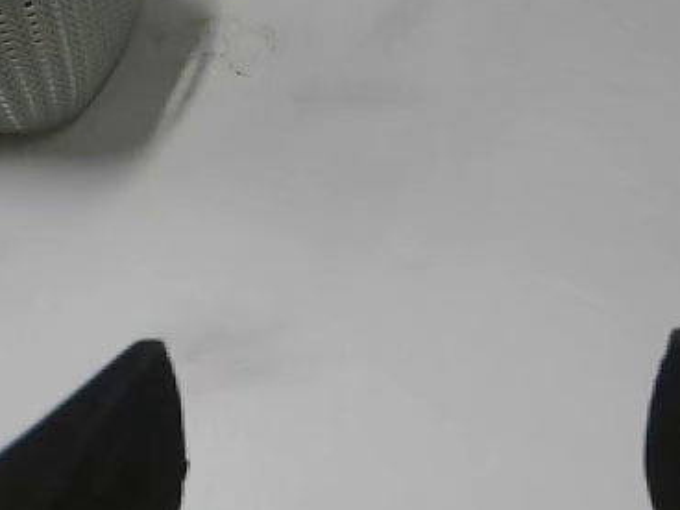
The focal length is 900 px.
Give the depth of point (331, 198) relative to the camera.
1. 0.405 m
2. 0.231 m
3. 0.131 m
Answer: 1. 0.405 m
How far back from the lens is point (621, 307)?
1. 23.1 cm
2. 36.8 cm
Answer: 2. 36.8 cm
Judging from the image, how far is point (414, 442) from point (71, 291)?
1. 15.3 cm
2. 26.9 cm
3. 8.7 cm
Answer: 1. 15.3 cm
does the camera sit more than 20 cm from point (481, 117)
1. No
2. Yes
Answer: 2. Yes
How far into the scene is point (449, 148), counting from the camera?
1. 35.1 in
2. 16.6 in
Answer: 2. 16.6 in
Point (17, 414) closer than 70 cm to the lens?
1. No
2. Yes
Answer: 2. Yes
